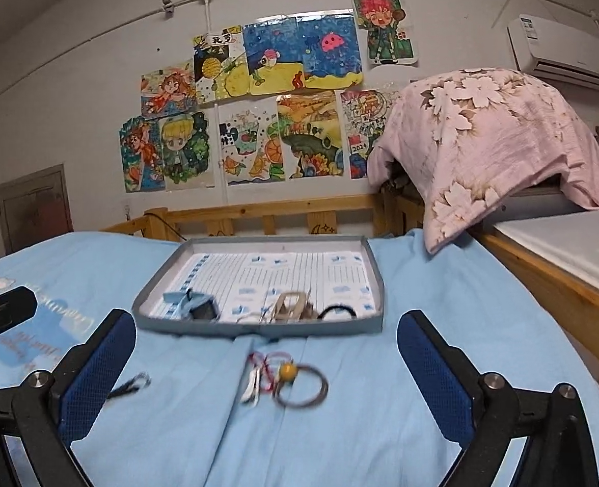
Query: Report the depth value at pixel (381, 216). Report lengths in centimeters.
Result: 125.9 centimeters
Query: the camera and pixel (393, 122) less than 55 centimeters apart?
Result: no
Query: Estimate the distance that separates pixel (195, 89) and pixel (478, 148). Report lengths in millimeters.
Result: 1219 millimeters
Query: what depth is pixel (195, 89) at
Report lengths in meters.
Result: 1.242 meters
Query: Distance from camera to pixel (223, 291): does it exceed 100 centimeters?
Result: no
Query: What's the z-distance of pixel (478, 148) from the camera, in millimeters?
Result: 475 millimeters
